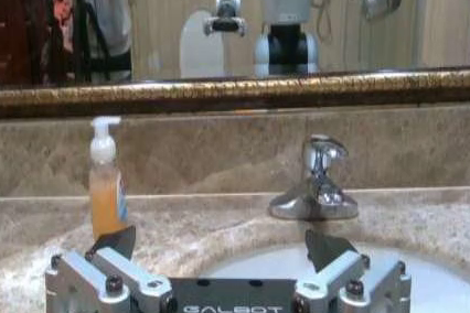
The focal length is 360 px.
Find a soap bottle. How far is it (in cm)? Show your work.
Location: (108, 208)
Edges: (90, 179), (121, 177)
Apparent size = sqrt((121 - 90)^2 + (179 - 177)^2) = 31 px
Real size ≈ 4.4 cm
Distance = focal length * real size / apparent size = 360 * 4.4 / 31 = 51.1 cm
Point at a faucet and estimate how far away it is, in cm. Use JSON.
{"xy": [314, 198], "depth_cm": 48.9}
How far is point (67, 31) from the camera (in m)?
1.455
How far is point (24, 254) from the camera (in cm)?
50.5
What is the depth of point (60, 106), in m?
0.600
